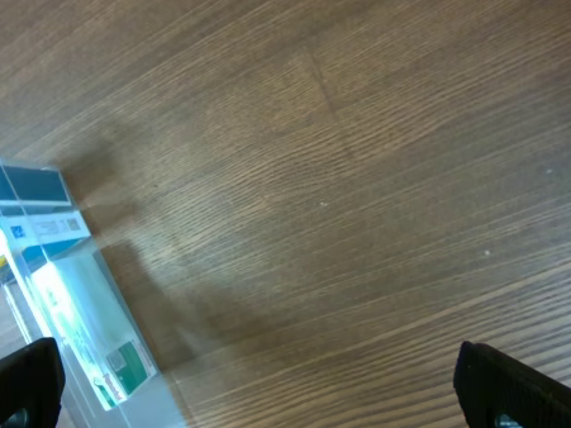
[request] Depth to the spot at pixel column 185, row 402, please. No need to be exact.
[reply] In camera coordinates, the spot at pixel column 185, row 402 has a depth of 35 centimetres.
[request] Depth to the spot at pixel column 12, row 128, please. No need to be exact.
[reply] In camera coordinates, the spot at pixel column 12, row 128 has a depth of 37 centimetres.
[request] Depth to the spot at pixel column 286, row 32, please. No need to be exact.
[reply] In camera coordinates, the spot at pixel column 286, row 32 has a depth of 31 centimetres.
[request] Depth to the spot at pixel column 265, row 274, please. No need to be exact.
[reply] In camera coordinates, the spot at pixel column 265, row 274 has a depth of 33 centimetres.
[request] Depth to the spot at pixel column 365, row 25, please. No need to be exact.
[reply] In camera coordinates, the spot at pixel column 365, row 25 has a depth of 30 centimetres.
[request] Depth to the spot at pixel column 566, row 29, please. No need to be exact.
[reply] In camera coordinates, the spot at pixel column 566, row 29 has a depth of 28 centimetres.
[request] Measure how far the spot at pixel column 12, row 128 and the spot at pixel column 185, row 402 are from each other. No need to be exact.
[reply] The estimated distance from the spot at pixel column 185, row 402 to the spot at pixel column 12, row 128 is 29 centimetres.
